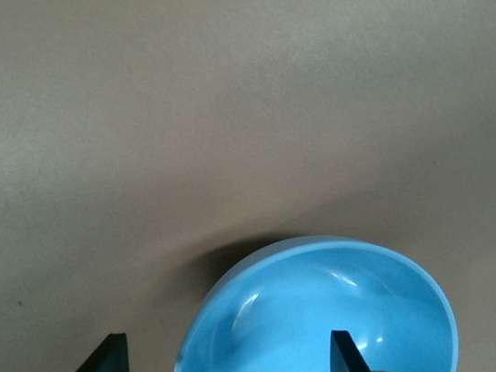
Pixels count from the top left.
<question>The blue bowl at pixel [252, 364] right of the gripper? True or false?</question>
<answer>True.</answer>
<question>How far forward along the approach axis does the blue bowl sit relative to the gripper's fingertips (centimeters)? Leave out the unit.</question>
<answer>3.0</answer>
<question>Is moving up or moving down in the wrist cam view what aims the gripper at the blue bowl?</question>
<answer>down</answer>
